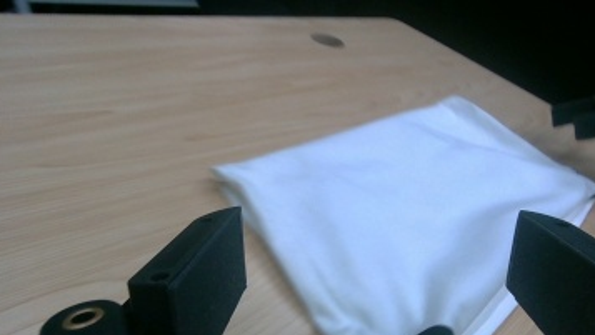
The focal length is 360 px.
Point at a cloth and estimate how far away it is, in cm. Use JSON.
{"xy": [405, 207], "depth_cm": 27.6}
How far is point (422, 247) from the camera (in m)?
0.251
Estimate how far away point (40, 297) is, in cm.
16.7
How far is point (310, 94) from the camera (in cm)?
38.5
